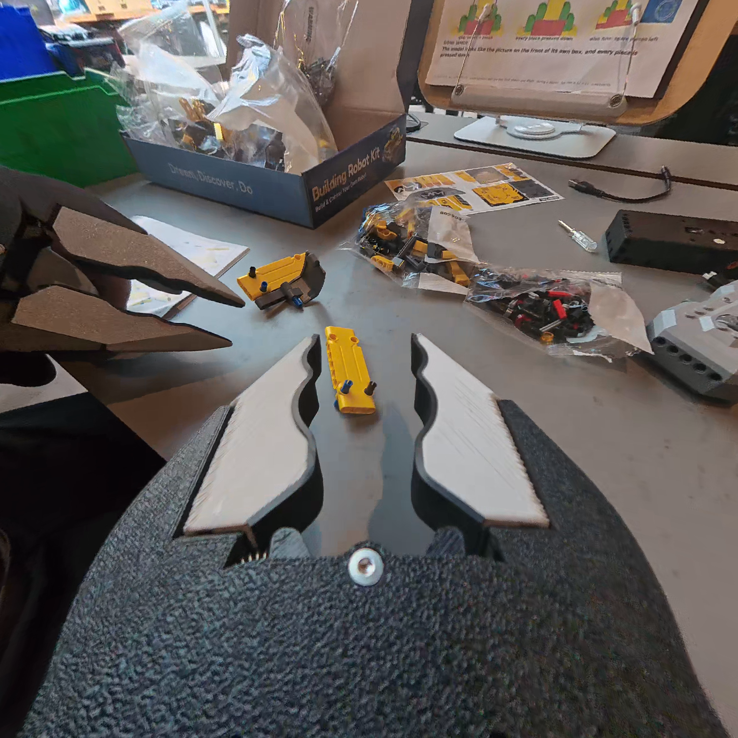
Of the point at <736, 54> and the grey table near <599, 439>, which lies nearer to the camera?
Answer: the grey table near <599, 439>
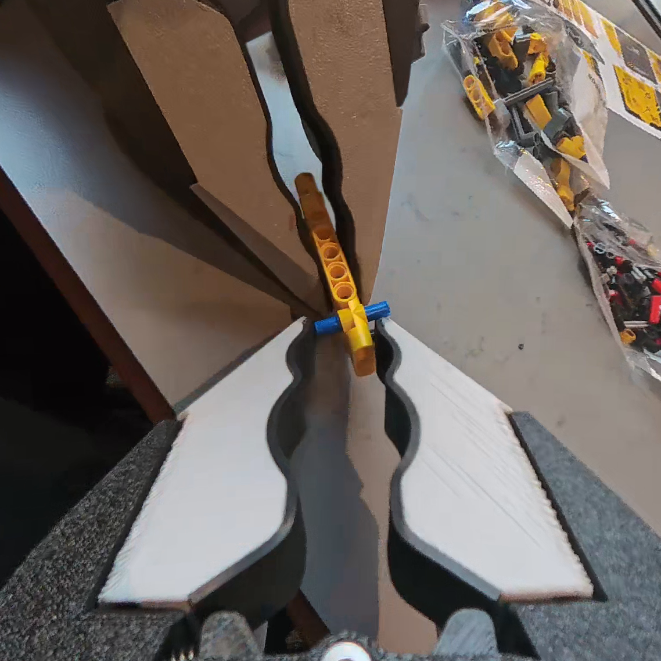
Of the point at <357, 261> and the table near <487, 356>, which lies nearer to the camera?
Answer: the point at <357, 261>
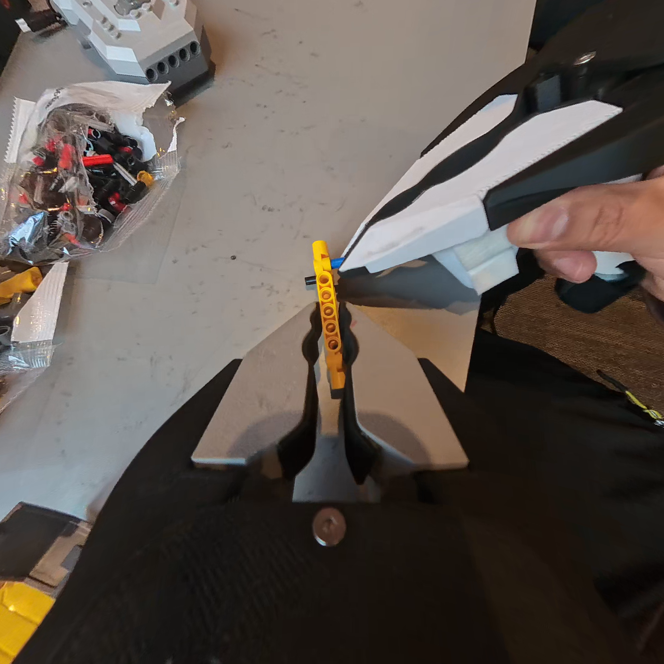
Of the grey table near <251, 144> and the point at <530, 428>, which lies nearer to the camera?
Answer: the grey table near <251, 144>
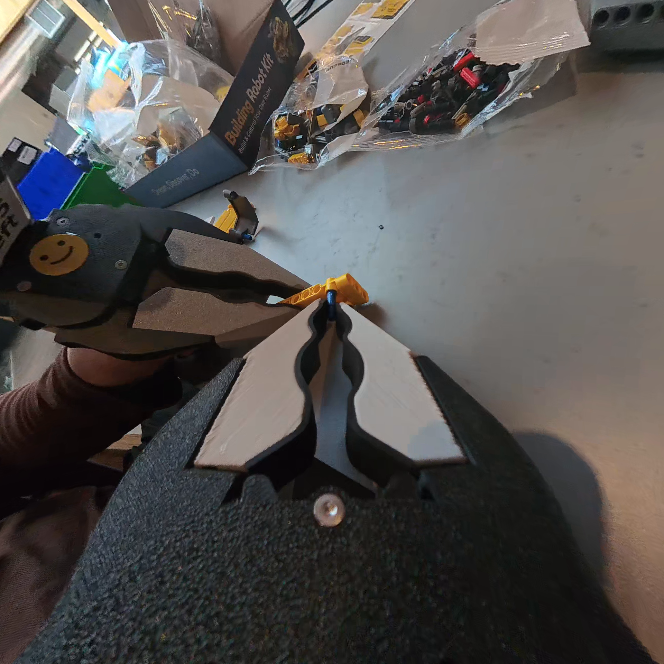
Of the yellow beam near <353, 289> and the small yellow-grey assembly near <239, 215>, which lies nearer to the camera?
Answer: the yellow beam
